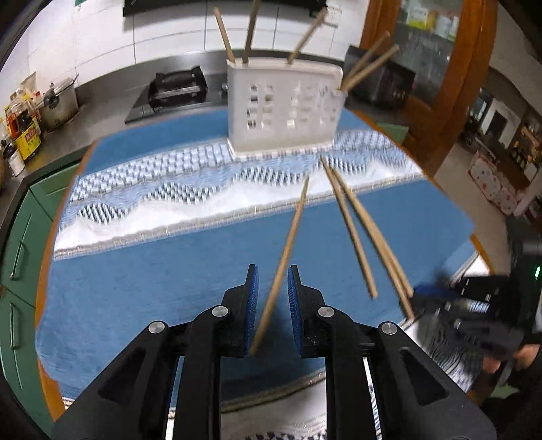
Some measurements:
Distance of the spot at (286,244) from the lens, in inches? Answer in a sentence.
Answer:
The spot at (286,244) is at a depth of 8.8 in.
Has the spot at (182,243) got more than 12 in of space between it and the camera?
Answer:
Nope
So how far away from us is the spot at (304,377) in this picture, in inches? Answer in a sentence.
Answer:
The z-distance from the camera to the spot at (304,377) is 5.7 in.
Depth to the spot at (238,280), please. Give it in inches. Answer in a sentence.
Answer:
The spot at (238,280) has a depth from the camera of 7.6 in.
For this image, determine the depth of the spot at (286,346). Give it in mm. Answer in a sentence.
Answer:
From the viewpoint of this photo, the spot at (286,346) is 158 mm away.
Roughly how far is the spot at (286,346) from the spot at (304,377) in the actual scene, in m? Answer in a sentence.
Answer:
The estimated distance from the spot at (304,377) to the spot at (286,346) is 0.035 m.
